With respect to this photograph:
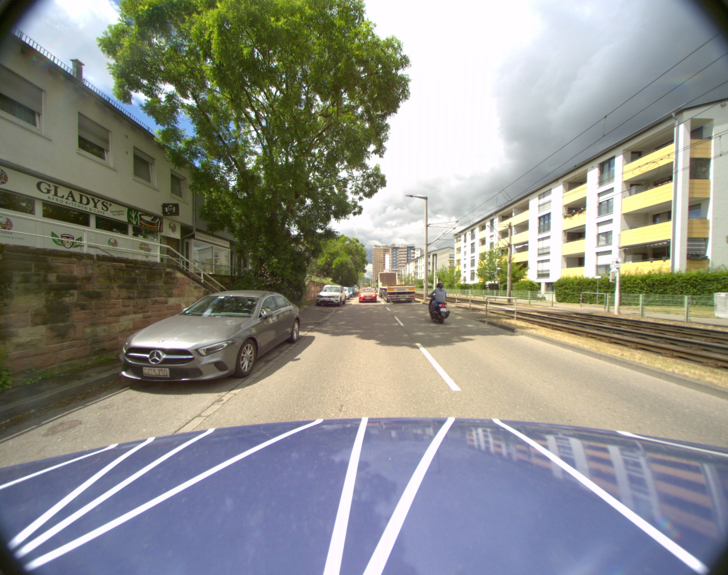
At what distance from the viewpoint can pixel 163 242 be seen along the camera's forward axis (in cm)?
1331

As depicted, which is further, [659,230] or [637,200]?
[637,200]

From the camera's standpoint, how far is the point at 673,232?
17.8 metres

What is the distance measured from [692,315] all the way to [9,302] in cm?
2209

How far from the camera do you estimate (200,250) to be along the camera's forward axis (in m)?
16.2

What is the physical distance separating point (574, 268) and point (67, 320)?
34.7 m

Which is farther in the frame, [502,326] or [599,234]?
[599,234]

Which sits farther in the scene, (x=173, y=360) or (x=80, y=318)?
(x=80, y=318)

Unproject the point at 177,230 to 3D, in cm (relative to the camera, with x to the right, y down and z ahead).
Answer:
(-943, -299, 1282)

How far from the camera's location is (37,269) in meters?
3.70

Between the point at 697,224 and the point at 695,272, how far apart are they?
6582 millimetres

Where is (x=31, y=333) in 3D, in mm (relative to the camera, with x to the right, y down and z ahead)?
(-4736, 607, 3621)

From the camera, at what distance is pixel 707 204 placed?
698 inches

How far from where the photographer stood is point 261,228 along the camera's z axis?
11014 mm

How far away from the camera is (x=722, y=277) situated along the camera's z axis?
13256 mm

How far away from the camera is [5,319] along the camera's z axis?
3378 mm

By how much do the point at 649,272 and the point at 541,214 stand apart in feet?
56.2

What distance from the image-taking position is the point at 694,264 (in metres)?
17.7

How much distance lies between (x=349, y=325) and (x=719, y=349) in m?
11.1

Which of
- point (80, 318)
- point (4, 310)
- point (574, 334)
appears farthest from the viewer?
point (574, 334)

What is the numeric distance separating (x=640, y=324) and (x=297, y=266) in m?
15.3

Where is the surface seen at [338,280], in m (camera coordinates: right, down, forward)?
(-5.15, -1.90, 49.12)

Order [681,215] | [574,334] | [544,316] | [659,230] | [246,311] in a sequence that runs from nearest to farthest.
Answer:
[246,311]
[574,334]
[544,316]
[681,215]
[659,230]
